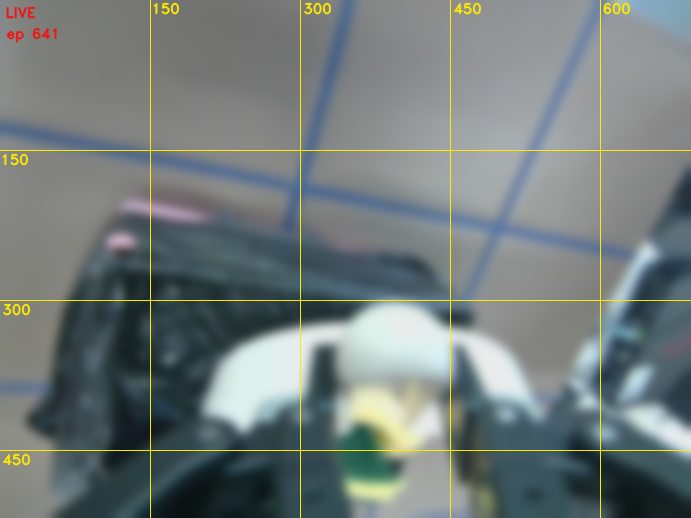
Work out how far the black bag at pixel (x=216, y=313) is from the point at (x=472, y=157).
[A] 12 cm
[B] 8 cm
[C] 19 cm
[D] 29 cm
[D]
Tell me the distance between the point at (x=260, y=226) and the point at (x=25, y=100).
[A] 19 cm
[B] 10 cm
[A]
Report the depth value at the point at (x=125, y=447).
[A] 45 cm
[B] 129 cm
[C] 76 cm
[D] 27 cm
[A]
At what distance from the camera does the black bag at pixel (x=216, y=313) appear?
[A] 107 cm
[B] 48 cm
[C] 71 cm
[B]
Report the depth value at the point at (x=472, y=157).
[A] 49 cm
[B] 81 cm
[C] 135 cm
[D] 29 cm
[A]
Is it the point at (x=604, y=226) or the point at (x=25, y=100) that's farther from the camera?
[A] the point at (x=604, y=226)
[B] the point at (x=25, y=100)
[A]
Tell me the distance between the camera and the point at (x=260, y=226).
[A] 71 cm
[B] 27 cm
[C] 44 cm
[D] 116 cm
[C]
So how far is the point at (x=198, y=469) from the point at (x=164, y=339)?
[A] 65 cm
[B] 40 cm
[B]
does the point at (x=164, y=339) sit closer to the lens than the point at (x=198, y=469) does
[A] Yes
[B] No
[B]
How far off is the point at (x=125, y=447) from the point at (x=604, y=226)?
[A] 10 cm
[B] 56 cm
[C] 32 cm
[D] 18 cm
[B]
